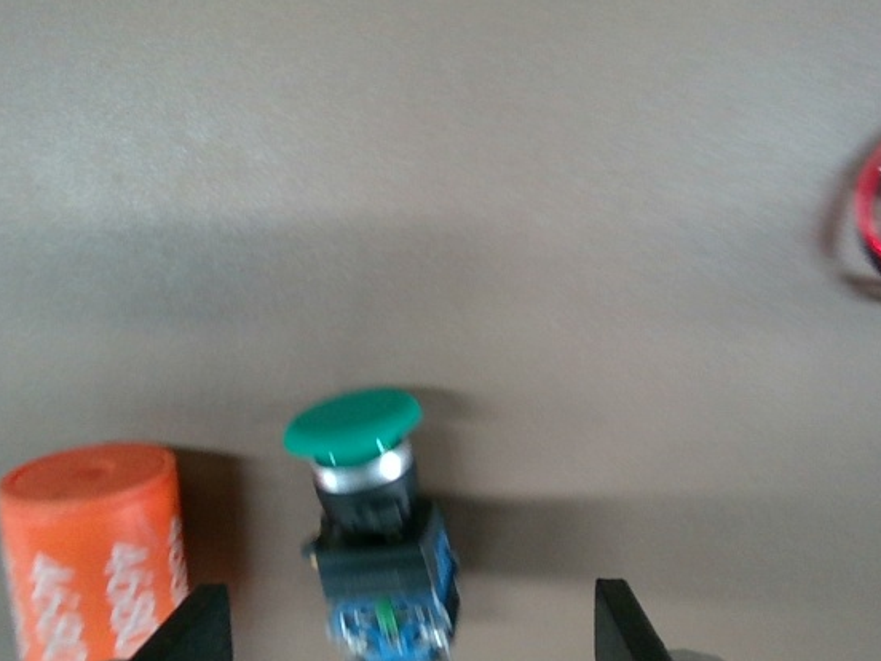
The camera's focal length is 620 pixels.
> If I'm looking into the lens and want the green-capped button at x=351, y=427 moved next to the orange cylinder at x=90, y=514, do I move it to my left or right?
right
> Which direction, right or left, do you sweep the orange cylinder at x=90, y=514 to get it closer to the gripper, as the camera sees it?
right
